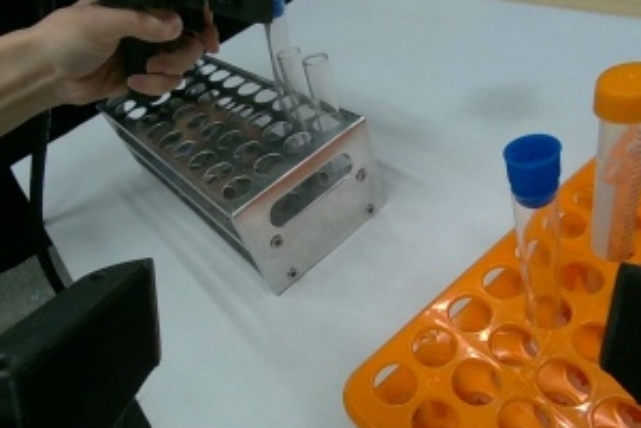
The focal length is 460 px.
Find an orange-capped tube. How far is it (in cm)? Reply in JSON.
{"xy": [635, 84], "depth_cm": 14.7}
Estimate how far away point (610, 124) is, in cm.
15.6
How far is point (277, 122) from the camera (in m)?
0.300
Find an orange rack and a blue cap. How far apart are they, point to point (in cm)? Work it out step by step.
Orange rack: pixel (486, 403), depth ≈ 18.3 cm
Blue cap: pixel (533, 150), depth ≈ 14.3 cm
Difference across the image ≈ 9.3 cm
Depth difference = 18.3 - 14.3 = 4.0 cm
Distance = sqrt(difference across the image^2 + depth difference^2) = sqrt(9.3^2 + 4.0^2) = 10.1 cm
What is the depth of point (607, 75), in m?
0.154
